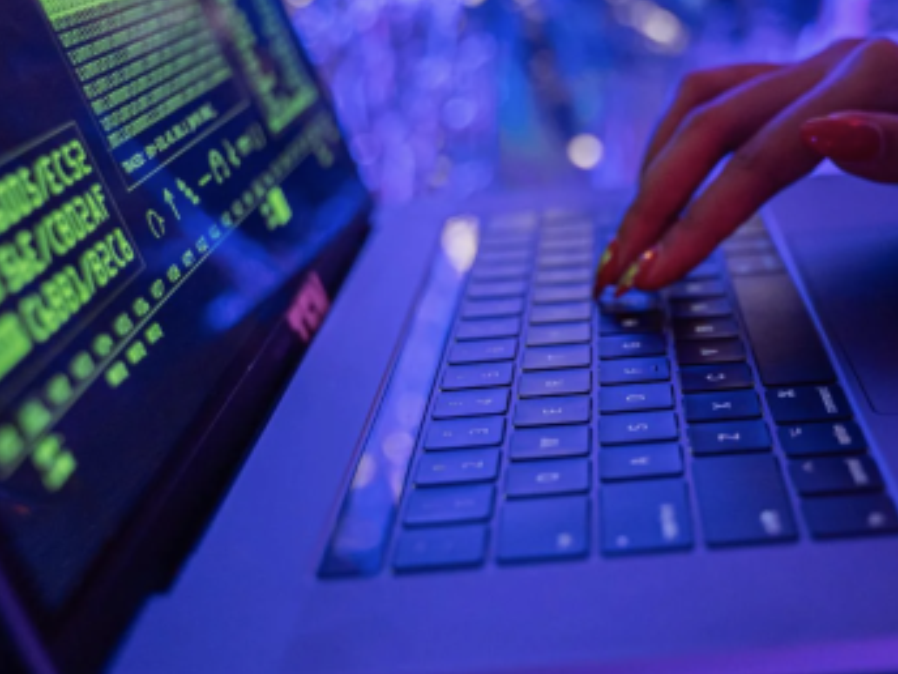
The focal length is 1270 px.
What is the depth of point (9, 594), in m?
0.194
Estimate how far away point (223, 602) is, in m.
0.221
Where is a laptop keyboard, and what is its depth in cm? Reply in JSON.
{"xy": [630, 411], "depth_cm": 27.9}
